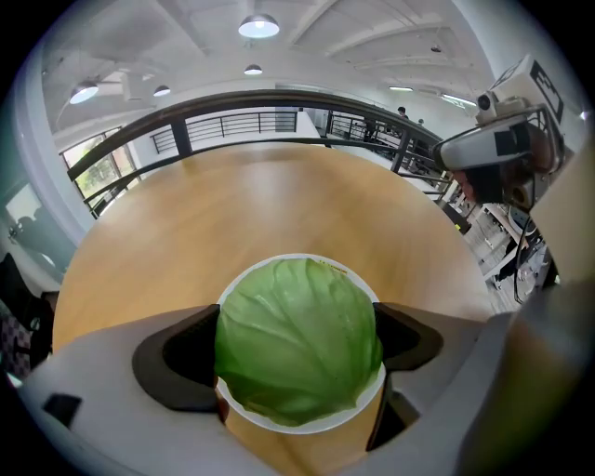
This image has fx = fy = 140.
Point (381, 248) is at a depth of 17.0 centimetres.
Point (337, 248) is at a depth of 16.8 centimetres.
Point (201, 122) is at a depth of 405.4 centimetres.
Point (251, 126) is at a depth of 489.8 centimetres.
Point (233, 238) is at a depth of 17.4 centimetres.
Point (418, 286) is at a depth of 13.1 centimetres.
